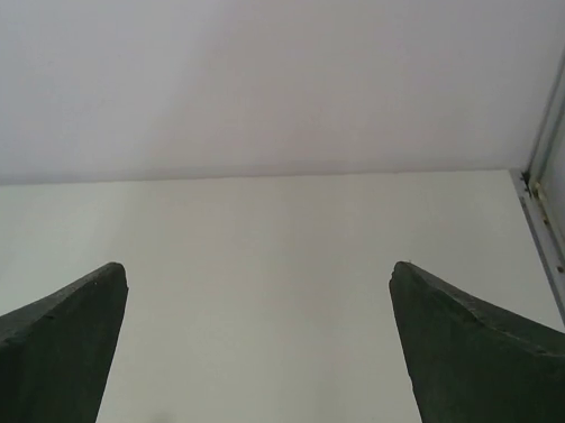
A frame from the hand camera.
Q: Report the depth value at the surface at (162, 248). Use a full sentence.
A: The camera sees the surface at (162, 248) at a depth of 75.3 cm.
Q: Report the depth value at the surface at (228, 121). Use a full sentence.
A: The camera sees the surface at (228, 121) at a depth of 79.8 cm.
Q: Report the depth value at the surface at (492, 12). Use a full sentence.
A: The camera sees the surface at (492, 12) at a depth of 62.9 cm.
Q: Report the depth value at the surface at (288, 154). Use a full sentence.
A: The camera sees the surface at (288, 154) at a depth of 83.2 cm.
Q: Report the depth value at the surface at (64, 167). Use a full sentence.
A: The camera sees the surface at (64, 167) at a depth of 92.6 cm.
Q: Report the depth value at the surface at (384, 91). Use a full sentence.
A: The camera sees the surface at (384, 91) at a depth of 72.5 cm.
